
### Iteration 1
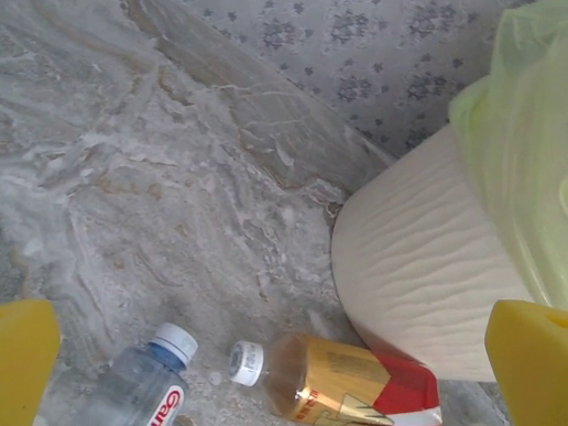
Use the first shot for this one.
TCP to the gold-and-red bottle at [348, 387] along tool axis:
15.4 cm.
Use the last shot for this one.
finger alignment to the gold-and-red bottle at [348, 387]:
6.1 cm to the right, then 22.6 cm down.

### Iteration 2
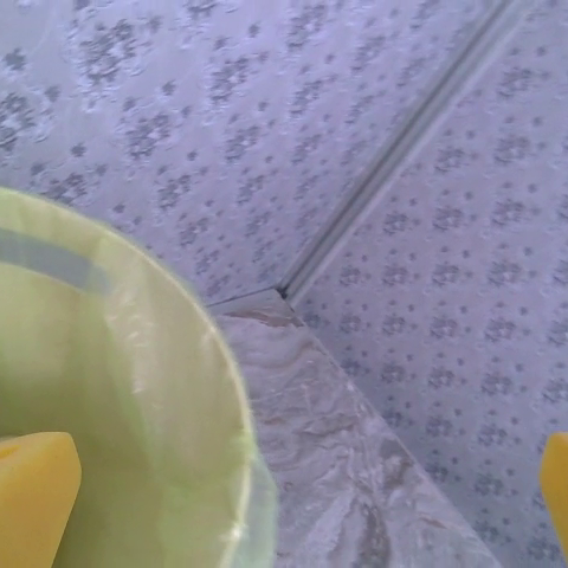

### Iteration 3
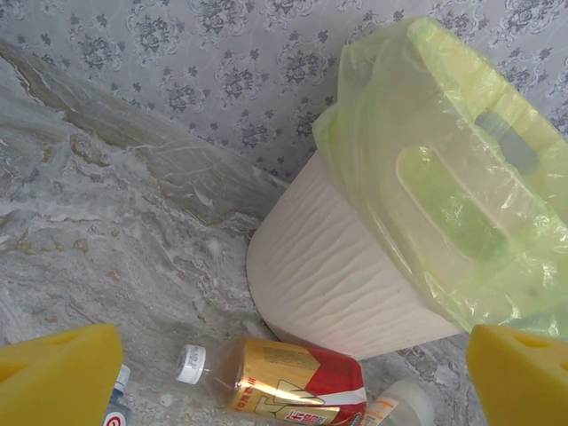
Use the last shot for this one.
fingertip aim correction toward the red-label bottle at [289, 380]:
0.2 cm to the left, then 19.5 cm down.
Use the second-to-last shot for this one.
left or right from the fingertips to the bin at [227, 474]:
Left.
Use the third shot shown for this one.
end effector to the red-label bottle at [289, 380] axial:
14.5 cm.
